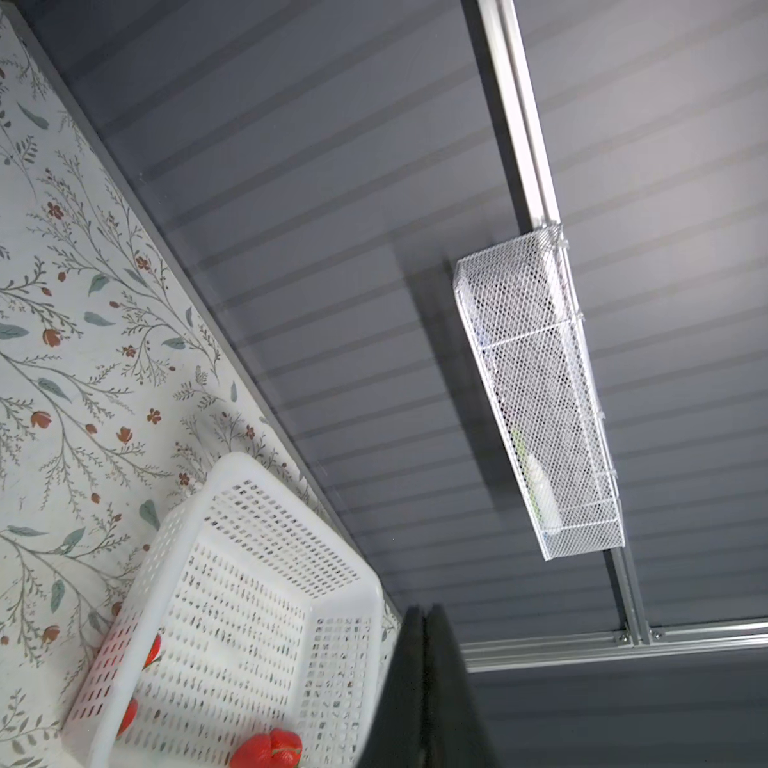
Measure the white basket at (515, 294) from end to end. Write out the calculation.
True span ≈ 39.3 cm
Opposite edges: (505, 242), (571, 555)
Span in the image = √((571 − 505)² + (555 − 242)²) = 320 px
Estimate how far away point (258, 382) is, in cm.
67.3
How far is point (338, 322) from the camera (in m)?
0.60
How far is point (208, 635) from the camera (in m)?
0.47
